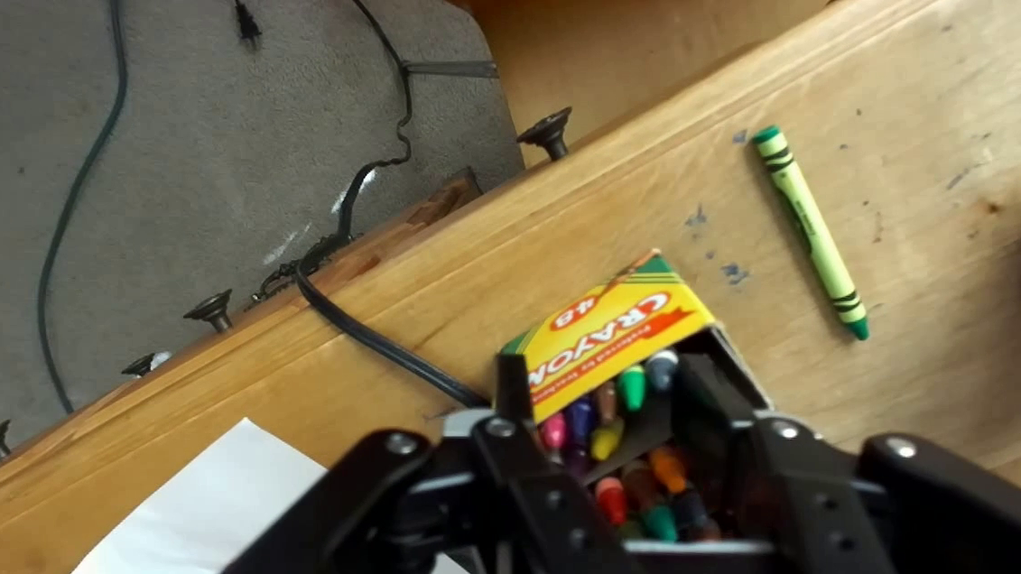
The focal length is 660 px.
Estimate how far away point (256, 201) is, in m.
1.030
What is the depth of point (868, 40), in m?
0.224
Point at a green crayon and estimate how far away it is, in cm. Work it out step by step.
Pixel: (814, 236)
Edges: (763, 128), (864, 339)
Apparent size = √((864 - 763)² + (339 - 128)²) = 234 px
Real size ≈ 9.0 cm
Distance from the camera = focal length × real size / apparent size = 660 × 9.0 / 234 = 25.4 cm
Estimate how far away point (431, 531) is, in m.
0.117
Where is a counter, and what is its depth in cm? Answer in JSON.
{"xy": [932, 135], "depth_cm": 23.2}
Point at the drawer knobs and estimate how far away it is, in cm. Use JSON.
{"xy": [547, 134], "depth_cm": 32.1}
